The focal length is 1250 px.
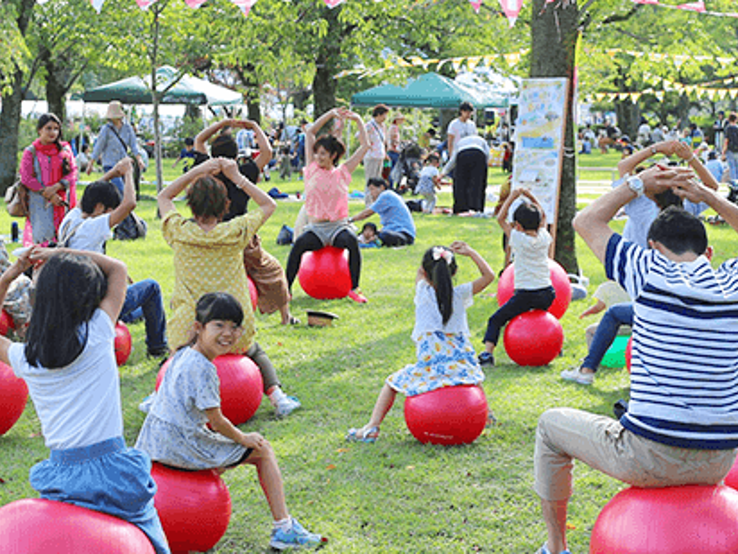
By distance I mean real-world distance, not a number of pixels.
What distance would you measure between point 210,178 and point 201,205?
212mm

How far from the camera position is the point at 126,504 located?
4647mm

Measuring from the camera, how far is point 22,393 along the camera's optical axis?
285 inches

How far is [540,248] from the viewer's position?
9.21 metres

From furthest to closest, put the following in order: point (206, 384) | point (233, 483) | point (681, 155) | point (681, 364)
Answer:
point (681, 155) > point (233, 483) > point (206, 384) > point (681, 364)

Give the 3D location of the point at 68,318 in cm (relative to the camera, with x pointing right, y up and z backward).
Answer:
(-106, -15, -453)

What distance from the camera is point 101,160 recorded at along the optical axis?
63.3 feet

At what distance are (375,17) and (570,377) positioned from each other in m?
20.1

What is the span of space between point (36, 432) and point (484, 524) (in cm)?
309

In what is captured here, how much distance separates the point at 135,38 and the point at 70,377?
20.2 meters

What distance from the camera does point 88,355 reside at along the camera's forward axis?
15.3ft

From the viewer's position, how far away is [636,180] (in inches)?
202

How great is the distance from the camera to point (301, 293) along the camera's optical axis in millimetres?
13193

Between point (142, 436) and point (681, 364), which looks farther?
point (142, 436)

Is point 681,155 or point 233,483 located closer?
point 233,483

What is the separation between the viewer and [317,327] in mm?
11181

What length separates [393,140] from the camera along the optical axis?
83.8 ft

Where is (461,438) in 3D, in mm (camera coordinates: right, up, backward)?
(527, -918, -7106)

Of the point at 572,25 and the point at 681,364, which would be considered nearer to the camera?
the point at 681,364

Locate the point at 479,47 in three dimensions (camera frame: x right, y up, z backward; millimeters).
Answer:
(2568, 5331, -28965)

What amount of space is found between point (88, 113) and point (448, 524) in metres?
54.0

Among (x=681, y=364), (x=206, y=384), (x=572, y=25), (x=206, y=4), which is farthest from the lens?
(x=206, y=4)

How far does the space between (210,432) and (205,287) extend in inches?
113
